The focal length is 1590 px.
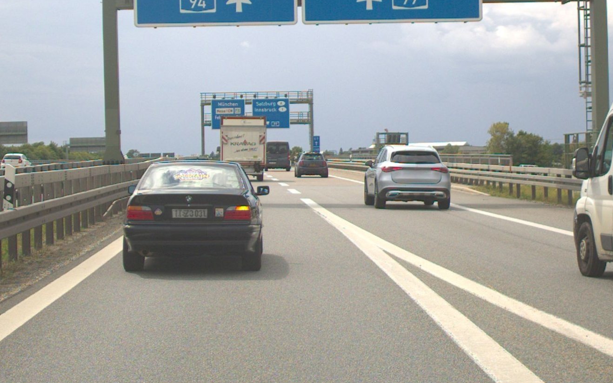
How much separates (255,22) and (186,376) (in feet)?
120

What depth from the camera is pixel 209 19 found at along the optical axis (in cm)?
4648

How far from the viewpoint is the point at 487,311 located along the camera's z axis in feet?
48.7

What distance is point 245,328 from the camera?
43.8 ft

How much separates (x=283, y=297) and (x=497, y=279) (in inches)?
134

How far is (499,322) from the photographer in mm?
13886

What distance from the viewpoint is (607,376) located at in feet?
34.9

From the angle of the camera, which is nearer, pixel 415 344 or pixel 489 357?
pixel 489 357

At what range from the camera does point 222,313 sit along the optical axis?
14490 mm

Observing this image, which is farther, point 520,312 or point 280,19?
point 280,19

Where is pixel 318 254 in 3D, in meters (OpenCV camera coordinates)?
(0.17, 0.89, 22.34)

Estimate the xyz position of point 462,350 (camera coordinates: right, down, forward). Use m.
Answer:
(1.16, 1.18, 11.93)

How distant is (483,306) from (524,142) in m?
37.8

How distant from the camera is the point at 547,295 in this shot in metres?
16.5

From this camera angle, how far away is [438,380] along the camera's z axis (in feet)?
33.8

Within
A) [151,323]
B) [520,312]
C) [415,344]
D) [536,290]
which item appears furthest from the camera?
[536,290]

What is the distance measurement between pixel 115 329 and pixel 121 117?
33902mm

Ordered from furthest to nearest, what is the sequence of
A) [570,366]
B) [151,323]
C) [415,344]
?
[151,323] → [415,344] → [570,366]

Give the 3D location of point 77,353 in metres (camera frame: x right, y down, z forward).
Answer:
(-1.67, 1.17, 11.65)

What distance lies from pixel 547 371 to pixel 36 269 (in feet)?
35.4

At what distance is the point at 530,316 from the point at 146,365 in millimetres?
4529

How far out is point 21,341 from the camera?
40.8 ft

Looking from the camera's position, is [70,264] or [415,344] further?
[70,264]
